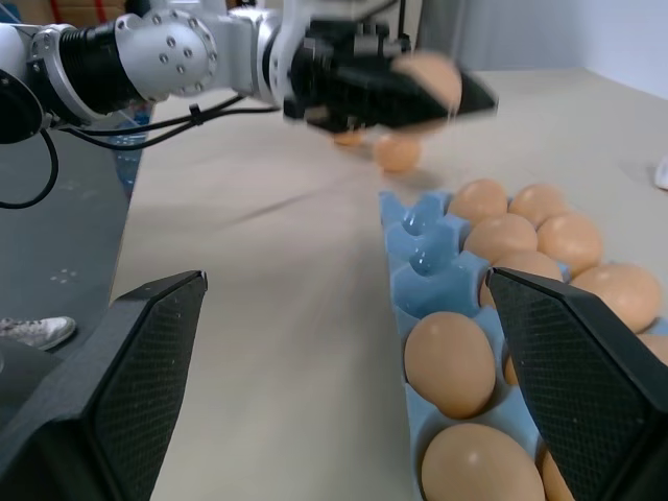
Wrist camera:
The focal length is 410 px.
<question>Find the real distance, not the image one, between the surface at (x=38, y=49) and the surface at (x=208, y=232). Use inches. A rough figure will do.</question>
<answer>7</answer>
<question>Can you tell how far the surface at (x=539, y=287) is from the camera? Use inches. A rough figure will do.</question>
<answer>3</answer>
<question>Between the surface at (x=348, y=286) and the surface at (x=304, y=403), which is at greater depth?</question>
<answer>surface at (x=348, y=286)</answer>
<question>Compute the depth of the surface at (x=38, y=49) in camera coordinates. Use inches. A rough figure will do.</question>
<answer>11</answer>
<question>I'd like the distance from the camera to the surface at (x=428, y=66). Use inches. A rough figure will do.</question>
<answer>8</answer>
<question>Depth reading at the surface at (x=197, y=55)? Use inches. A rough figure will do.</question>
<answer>11</answer>
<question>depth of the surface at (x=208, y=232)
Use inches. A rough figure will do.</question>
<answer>13</answer>
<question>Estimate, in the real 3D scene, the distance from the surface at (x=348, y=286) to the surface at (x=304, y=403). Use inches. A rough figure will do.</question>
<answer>4</answer>
